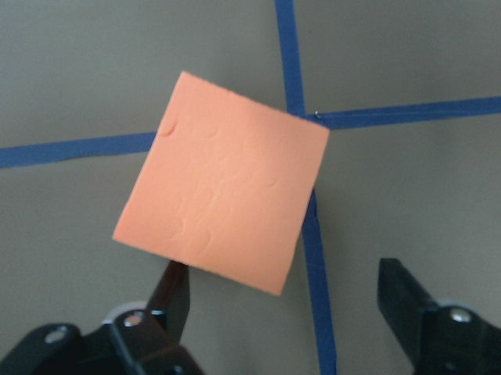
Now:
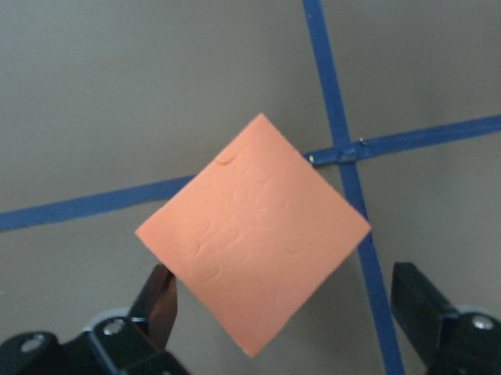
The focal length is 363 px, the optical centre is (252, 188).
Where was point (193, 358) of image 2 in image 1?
hidden
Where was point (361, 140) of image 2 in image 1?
[316, 113]
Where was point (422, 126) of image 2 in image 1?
[379, 104]
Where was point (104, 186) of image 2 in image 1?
[49, 136]
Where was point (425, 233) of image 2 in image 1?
[371, 210]
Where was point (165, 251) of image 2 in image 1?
moved
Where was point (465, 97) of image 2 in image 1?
[426, 79]
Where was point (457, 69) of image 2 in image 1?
[421, 50]
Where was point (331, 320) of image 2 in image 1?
hidden
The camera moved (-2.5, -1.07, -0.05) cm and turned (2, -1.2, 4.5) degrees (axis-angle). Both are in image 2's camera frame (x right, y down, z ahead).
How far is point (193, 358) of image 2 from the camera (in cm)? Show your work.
Match in image 1: hidden, so can't triangulate
Depth by eye ≈ 18.1 cm
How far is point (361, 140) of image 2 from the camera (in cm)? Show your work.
Match in image 1: (316, 113)
Lens distortion: small
Without the rotation = (316, 113) rotated by (-2, 1.2, -4.5) degrees = (318, 121)
Shift in x = 318 - 361 = -43 px
Pixels from centre = 318 - 252 = 66 px
Depth = (focal length * move right - pixels from centre * move ahead) / shift = (363 * (-2.5) - 66 * (-0.05)) / (-43) = (-907.5 - (-3.3)) / (-43) = -904.2 / (-43) = 21.0 cm
